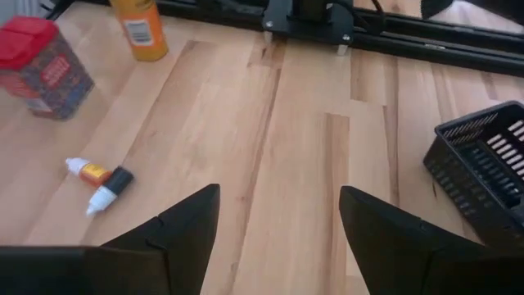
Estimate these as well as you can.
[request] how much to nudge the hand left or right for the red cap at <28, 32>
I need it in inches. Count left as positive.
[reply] 8.9
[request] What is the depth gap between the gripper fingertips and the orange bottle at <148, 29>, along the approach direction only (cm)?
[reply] 24.5
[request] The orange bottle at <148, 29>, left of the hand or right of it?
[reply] left
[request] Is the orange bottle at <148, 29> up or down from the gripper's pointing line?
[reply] up
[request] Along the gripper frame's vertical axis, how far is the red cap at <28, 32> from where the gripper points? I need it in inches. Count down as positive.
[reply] -2.8
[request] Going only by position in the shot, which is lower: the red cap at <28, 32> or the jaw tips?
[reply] the jaw tips
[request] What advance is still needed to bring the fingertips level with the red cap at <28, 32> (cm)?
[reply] 17.0
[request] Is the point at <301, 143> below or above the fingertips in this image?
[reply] above
